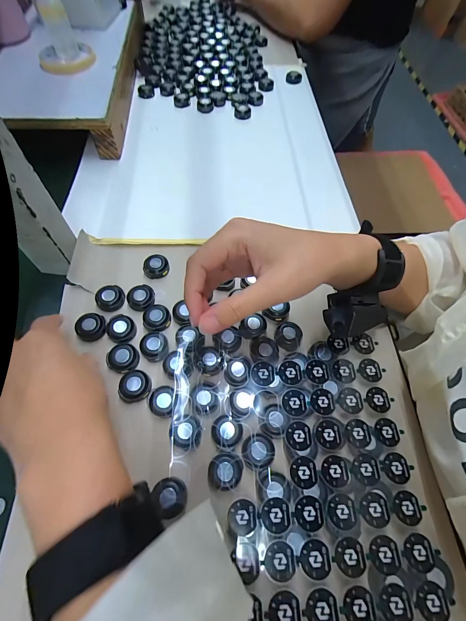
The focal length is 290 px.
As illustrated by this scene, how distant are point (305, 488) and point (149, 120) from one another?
612mm

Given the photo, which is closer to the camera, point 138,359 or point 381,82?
point 138,359

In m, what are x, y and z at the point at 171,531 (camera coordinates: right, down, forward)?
(-0.032, 0.114, 0.148)

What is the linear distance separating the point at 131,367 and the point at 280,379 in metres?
0.150

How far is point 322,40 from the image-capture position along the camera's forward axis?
2.200 ft

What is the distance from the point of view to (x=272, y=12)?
0.682 metres

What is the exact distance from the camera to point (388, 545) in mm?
226

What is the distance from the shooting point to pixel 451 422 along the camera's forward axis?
224 mm

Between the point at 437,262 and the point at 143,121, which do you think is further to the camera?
the point at 143,121

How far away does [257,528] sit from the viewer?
0.228 metres

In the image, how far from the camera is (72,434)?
0.544 ft

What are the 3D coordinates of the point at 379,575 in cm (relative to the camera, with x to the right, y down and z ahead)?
(11.1, 20.1, 21.8)

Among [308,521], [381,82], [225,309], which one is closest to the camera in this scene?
[225,309]

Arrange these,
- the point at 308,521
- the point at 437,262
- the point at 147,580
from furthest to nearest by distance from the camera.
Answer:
1. the point at 437,262
2. the point at 308,521
3. the point at 147,580

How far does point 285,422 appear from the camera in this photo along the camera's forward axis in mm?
266

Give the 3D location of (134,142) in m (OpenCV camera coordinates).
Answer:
(-0.189, -0.324, 0.553)

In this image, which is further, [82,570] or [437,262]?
[437,262]

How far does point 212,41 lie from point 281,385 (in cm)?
74.6

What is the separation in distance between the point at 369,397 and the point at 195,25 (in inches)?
33.51

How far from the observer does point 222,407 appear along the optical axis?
0.894 feet

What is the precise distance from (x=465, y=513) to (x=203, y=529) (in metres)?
0.171

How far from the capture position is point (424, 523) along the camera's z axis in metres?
0.234

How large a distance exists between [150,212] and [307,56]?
0.540 m
